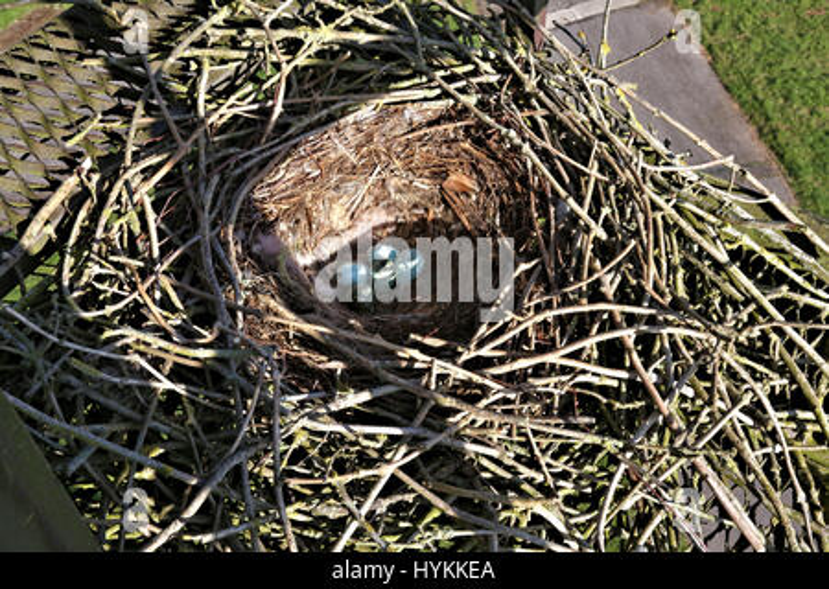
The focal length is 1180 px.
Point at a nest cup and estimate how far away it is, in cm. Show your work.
Location: (393, 225)
Opposite edges: (242, 243), (525, 207)
Apparent size = sqrt((525 - 242)**2 + (243 - 207)**2) = 285 px
True size ~ 22.4 cm
Depth = focal length * true size / apparent size = 1180 * 22.4 / 285 = 92.7 cm
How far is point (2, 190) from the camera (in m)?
0.779
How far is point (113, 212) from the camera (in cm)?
80.1
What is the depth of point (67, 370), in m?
0.727
